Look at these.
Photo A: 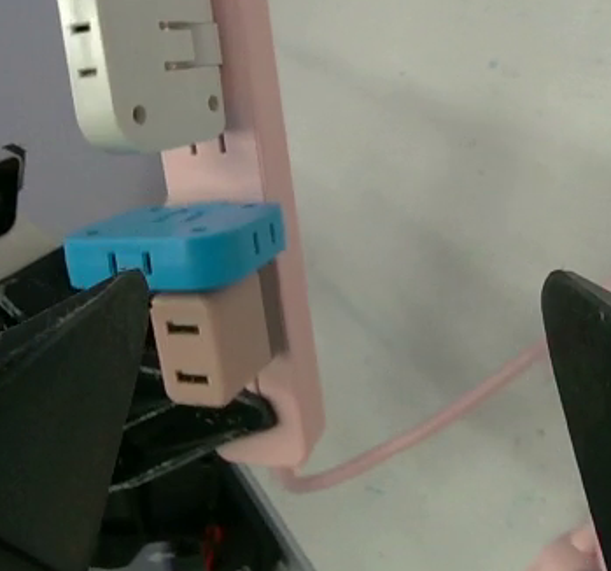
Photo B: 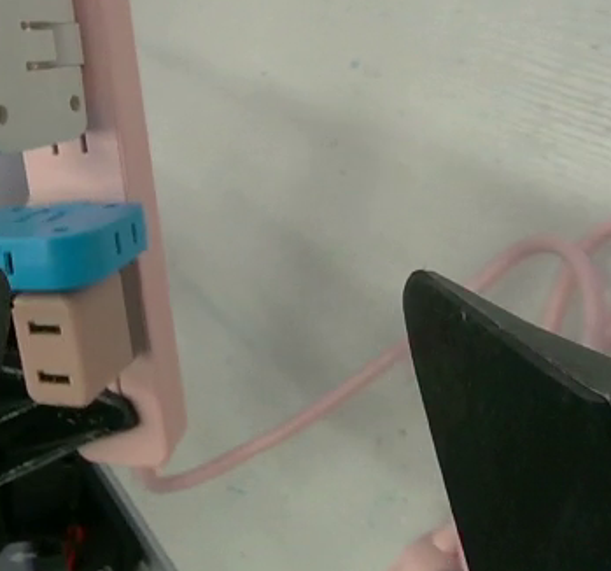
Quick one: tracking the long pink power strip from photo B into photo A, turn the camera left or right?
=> right
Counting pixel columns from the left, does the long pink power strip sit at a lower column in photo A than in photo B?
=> no
